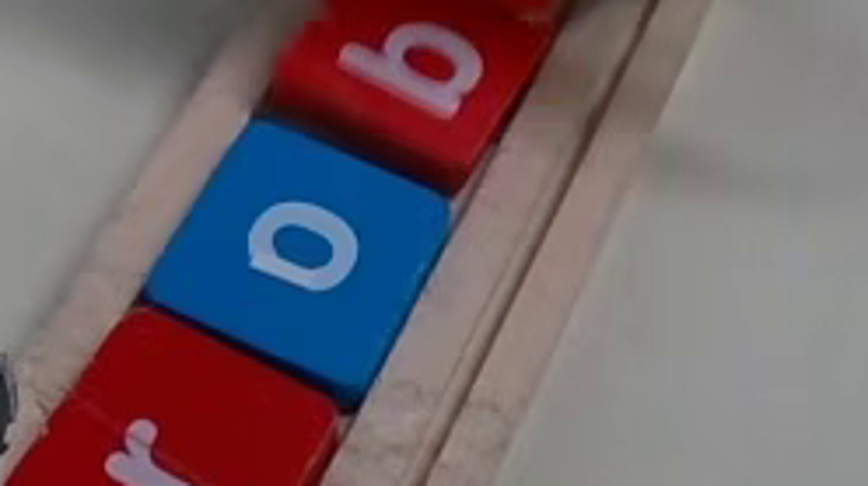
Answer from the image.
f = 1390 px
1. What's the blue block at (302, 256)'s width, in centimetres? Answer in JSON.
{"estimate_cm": 3.1}
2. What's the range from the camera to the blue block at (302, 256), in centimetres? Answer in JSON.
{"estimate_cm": 17.5}
